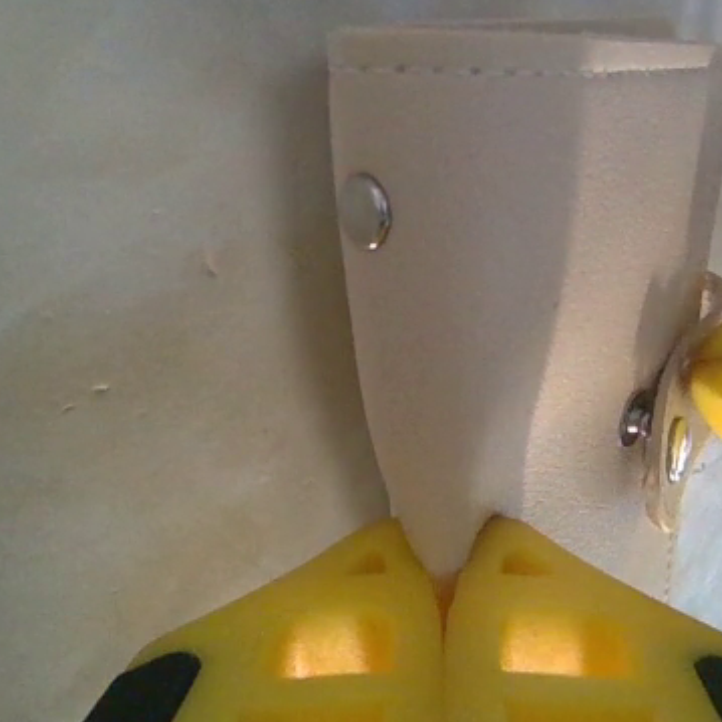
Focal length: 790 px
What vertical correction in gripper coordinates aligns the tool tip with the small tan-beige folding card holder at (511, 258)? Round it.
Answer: 0.04 m up.
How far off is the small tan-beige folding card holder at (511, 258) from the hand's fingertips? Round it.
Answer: About 0.04 m.
